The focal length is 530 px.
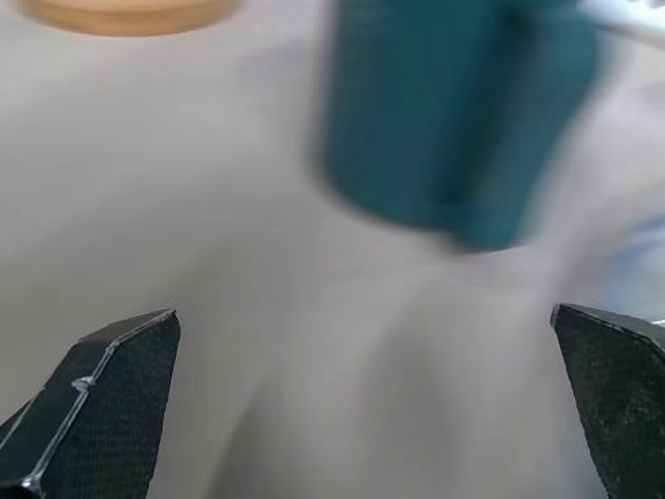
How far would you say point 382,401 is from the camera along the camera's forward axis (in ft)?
0.41

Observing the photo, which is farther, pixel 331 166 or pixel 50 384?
pixel 331 166

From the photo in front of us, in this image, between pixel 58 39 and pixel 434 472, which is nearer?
pixel 434 472

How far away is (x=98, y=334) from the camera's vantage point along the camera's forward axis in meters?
0.08

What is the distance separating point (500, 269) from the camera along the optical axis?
0.16m

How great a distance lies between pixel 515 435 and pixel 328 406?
4.3 cm

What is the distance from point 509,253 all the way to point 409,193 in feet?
0.12

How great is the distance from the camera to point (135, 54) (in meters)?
0.25

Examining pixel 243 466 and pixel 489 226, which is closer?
pixel 243 466

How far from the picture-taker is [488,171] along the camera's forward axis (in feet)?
0.53

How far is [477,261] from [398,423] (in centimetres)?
6.2

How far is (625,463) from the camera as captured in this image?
7.8 centimetres

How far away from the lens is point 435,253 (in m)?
0.17

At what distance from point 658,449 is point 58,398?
7.8 centimetres

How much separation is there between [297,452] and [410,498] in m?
0.03

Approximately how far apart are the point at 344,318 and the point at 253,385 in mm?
32

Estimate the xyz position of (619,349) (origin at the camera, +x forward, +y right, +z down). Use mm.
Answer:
(79, 43, 15)

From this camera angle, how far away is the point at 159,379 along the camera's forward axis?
84 millimetres

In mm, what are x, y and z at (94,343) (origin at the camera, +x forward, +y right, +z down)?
(75, -35, 14)

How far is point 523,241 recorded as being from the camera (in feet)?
0.57

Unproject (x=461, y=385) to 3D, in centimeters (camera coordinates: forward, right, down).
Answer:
(13.1, 3.2, 3.4)

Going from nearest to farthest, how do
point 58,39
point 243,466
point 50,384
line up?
point 50,384 < point 243,466 < point 58,39

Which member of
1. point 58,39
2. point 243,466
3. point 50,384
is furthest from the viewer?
point 58,39
